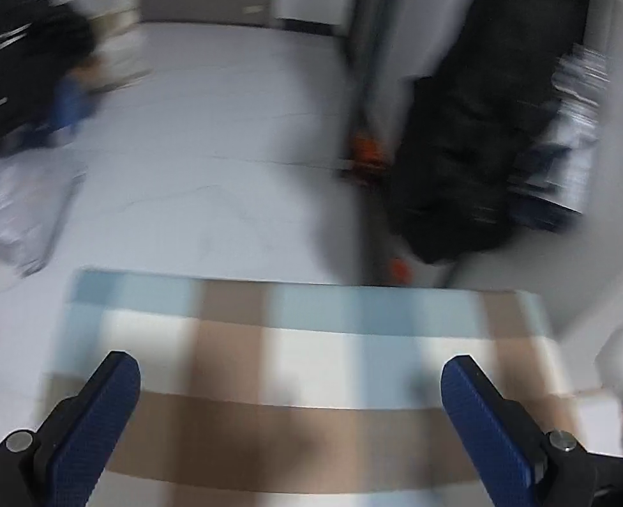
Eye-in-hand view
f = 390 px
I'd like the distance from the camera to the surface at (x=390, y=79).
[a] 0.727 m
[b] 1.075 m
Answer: [b]
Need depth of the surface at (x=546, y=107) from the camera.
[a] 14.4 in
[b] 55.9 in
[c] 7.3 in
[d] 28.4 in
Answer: [a]
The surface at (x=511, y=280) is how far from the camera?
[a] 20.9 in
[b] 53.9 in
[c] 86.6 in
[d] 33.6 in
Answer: [a]
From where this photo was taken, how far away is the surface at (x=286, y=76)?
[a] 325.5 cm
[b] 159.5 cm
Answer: [b]
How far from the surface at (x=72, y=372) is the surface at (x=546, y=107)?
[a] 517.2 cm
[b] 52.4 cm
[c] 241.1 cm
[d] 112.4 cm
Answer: [b]
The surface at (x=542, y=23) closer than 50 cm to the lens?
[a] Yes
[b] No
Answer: [a]
